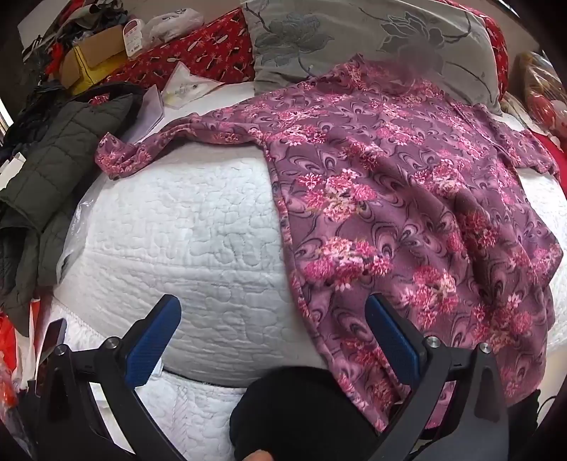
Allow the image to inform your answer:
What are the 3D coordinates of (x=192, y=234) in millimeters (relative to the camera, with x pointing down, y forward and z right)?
(0, 233, -96)

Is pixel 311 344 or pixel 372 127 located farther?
pixel 372 127

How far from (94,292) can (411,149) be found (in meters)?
0.485

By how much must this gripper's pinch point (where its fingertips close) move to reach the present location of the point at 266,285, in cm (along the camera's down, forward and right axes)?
(1.2, 6.6, -1.1)

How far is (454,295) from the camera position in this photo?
0.482 ft

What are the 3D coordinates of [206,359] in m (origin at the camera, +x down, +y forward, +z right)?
(0.134, 0.198, -0.077)

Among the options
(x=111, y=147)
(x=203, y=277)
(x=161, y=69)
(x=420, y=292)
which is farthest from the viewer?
(x=161, y=69)

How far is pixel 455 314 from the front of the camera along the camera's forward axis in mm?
140

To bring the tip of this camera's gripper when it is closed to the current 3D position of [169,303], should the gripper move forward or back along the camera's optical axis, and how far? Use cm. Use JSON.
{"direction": "back", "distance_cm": 3.8}

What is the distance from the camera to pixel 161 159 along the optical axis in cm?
31.9

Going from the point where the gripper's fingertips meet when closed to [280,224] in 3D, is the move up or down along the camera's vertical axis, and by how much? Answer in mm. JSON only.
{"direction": "up", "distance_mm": 45}

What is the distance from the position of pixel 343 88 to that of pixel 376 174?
22.2 centimetres

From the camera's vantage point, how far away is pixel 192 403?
0.580ft

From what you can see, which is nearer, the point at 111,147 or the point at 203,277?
the point at 203,277

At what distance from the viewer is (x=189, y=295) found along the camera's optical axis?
0.206 metres

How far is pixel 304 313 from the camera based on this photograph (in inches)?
6.84

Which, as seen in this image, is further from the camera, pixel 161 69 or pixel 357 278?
pixel 161 69

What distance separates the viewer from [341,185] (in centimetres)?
22.4

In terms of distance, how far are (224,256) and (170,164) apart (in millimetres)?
200

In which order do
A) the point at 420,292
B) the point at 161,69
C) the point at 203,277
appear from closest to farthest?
the point at 420,292 → the point at 203,277 → the point at 161,69

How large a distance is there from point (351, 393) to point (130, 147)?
20.47 inches

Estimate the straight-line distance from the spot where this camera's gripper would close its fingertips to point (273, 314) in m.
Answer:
0.069

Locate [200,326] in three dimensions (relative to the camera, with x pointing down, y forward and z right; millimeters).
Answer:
(93, 199, -79)

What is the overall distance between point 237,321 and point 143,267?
5.33 inches

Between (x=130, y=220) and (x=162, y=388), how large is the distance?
0.234 meters

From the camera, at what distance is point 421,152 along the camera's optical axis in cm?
22.9

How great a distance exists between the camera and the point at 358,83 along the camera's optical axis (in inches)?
12.47
